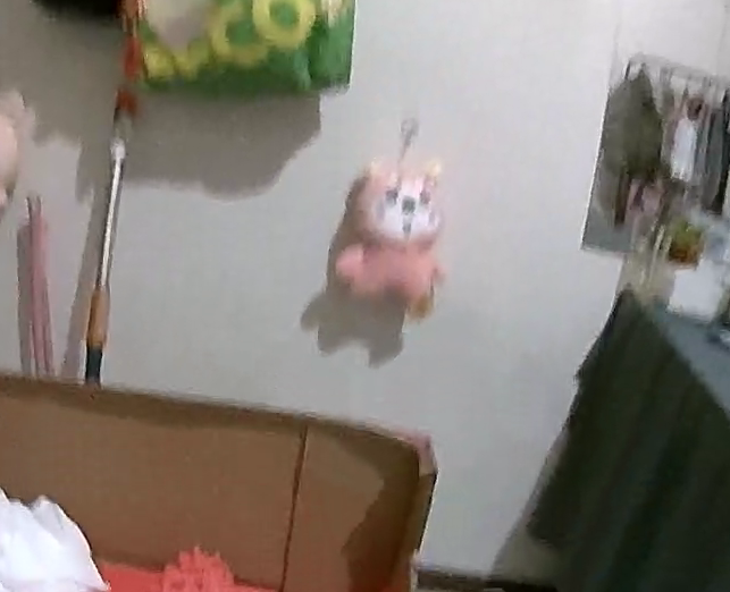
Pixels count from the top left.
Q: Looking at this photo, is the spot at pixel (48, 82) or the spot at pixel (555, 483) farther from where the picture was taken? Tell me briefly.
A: The spot at pixel (555, 483), I'd say.
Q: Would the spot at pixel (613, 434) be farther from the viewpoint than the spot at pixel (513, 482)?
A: no
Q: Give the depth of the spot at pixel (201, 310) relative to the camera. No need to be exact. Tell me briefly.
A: 4 ft or so.
